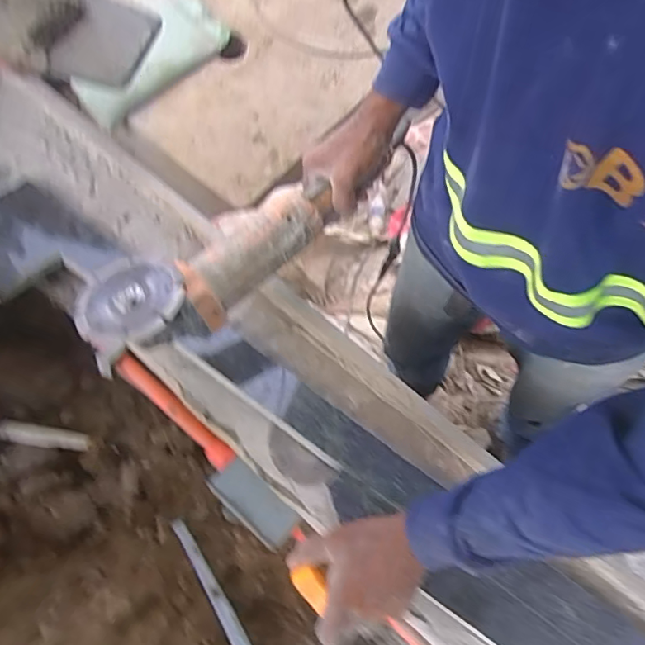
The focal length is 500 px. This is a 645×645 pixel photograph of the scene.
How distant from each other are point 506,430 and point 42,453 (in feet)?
3.358

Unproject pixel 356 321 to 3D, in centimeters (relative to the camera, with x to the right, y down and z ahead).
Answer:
(10.1, 0.8, 140.8)

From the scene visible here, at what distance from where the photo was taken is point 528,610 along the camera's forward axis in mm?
498

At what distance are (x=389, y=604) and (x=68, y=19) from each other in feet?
2.440

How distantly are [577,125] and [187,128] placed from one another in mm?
1937

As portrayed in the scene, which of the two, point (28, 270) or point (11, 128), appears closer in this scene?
point (28, 270)

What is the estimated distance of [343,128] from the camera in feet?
1.872

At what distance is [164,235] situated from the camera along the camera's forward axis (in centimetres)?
72.0

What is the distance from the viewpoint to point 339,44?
2071 millimetres

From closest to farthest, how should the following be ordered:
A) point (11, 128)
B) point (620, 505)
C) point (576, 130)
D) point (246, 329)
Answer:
1. point (576, 130)
2. point (620, 505)
3. point (246, 329)
4. point (11, 128)

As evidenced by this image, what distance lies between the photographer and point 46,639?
1.909ft

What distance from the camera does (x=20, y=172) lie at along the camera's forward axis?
0.762 m

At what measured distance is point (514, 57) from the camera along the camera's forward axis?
237mm

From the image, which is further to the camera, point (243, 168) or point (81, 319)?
point (243, 168)

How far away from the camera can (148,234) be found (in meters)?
0.719

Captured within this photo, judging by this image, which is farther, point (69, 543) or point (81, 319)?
point (69, 543)

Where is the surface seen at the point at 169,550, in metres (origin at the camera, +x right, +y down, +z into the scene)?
(-0.203, 0.311, 0.665)

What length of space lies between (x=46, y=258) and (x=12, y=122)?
0.242m

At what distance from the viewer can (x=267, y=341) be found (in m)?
0.657

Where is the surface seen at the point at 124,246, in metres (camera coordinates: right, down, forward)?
(-0.263, -0.096, 0.714)

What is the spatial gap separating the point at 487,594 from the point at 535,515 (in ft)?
0.655

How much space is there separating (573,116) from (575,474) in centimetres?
24.6

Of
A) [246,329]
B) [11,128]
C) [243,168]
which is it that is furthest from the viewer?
[243,168]
